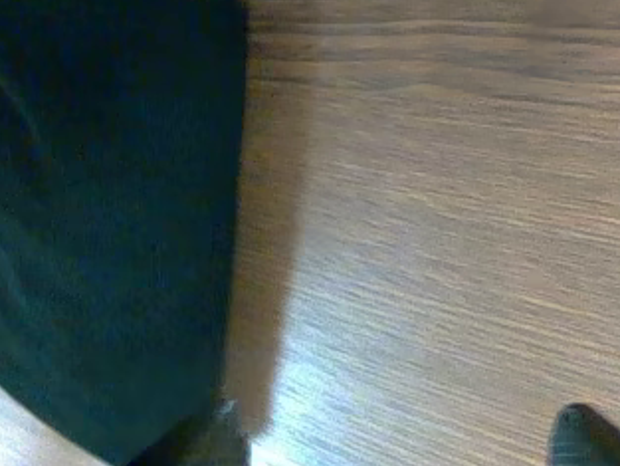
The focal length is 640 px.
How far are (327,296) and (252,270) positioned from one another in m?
0.032

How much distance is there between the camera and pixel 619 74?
0.140 meters

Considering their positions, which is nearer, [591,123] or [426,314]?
[591,123]

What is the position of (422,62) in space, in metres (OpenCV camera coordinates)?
(0.031, -0.046, 0.169)

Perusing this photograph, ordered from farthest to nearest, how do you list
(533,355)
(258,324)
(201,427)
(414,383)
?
(258,324), (414,383), (533,355), (201,427)

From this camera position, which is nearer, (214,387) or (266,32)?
(266,32)

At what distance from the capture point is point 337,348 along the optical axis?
211mm

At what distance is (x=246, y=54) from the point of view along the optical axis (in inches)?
7.97

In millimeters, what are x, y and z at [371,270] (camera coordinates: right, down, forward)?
(19, 11, 195)

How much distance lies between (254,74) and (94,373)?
11.5 centimetres

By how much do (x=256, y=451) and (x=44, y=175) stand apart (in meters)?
0.123

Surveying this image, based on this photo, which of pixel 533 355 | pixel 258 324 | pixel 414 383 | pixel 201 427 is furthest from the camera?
pixel 258 324

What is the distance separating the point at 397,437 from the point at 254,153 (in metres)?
0.101

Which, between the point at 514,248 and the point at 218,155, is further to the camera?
the point at 218,155

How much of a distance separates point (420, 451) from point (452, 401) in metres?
0.022

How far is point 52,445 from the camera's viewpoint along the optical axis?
1.096 ft

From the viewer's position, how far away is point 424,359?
0.191 meters

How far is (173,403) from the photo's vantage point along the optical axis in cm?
23.5

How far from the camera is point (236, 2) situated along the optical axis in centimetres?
19.9

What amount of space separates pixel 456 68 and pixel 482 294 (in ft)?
0.203

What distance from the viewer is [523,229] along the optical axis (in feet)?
0.535

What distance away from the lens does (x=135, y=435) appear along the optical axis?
0.784 ft

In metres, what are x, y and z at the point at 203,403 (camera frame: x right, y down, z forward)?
(-0.037, 0.061, 0.240)
